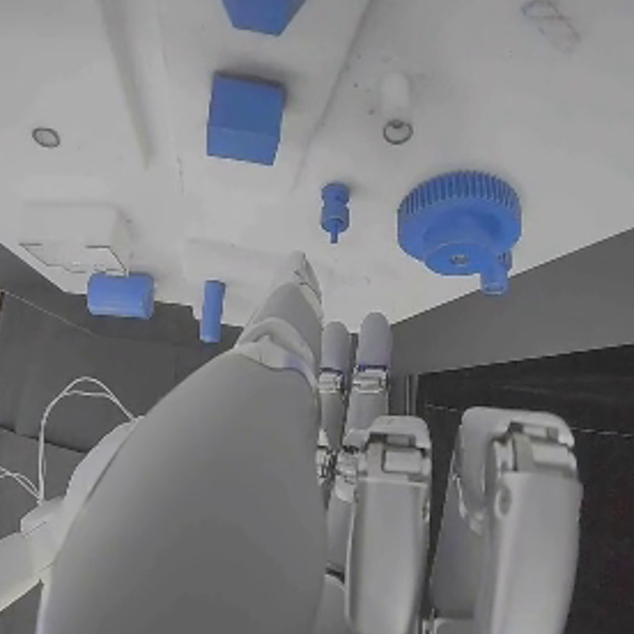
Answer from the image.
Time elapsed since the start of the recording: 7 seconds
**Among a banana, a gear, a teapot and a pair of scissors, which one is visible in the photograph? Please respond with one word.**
Gear

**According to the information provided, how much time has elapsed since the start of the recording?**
7 seconds

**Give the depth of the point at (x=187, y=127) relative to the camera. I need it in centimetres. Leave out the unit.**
9.9

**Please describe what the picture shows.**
The picture shows a robotic hand reaching towards a white surface on which several blue parts of various shapes are placed.

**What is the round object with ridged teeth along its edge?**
It is a blue gear.

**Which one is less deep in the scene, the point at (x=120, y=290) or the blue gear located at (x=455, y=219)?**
blue gear located at (x=455, y=219)

